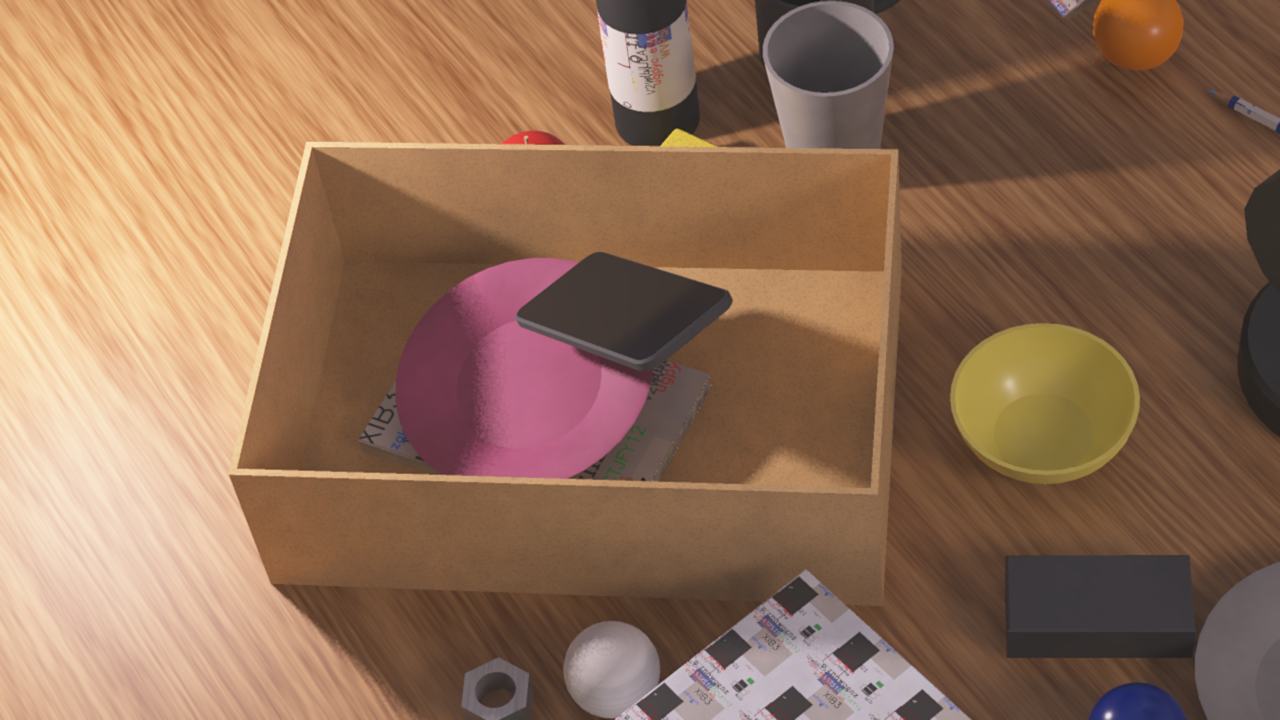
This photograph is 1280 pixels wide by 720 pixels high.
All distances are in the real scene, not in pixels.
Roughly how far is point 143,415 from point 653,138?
39.4 centimetres

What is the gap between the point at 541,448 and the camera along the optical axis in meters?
1.671

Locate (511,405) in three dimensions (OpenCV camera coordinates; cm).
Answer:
(-8.2, 2.9, 169.3)

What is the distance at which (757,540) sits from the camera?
1.562 m

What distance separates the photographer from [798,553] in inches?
61.75

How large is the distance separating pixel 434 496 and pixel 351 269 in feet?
0.953

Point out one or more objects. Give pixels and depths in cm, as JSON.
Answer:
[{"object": "ball", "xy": [610, 668], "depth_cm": 153.6}, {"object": "nut", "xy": [496, 680], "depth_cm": 158.8}]

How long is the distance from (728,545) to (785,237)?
257 mm

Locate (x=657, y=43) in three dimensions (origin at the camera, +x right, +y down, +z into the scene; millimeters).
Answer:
(12, -209, 1761)

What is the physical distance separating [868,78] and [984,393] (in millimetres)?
246

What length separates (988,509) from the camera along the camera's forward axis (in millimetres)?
1640

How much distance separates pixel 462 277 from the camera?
1788mm

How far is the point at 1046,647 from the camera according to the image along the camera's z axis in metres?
1.562

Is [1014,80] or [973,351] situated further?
[1014,80]

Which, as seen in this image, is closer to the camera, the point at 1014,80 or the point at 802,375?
the point at 802,375

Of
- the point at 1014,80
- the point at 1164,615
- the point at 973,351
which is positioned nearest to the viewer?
the point at 1164,615

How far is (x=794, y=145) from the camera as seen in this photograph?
1.773m

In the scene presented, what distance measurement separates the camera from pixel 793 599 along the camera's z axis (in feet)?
5.069
